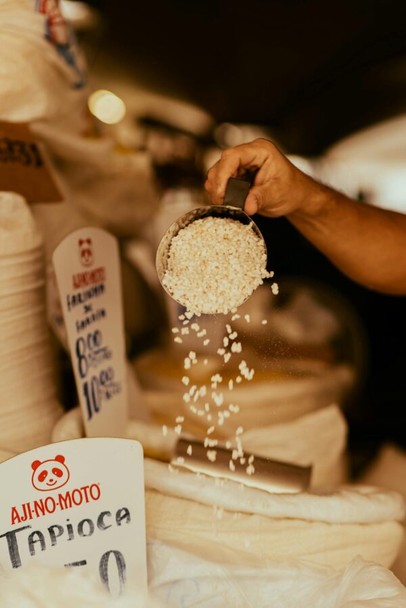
Say the depth of the measuring cup. -> 0.940 m
What's the distance from my viewpoint to the cardboard price tag located at column 95, row 326? -> 1.085 m
How far off is the metal scoop located at column 260, row 475 from whoever took this picture? -> 0.990 m
camera to the surface at column 383, row 244 longer than camera to the surface at column 152, row 510? -> yes
So how far away from us is the surface at column 296, row 455 in this picture? -> 1.159 m
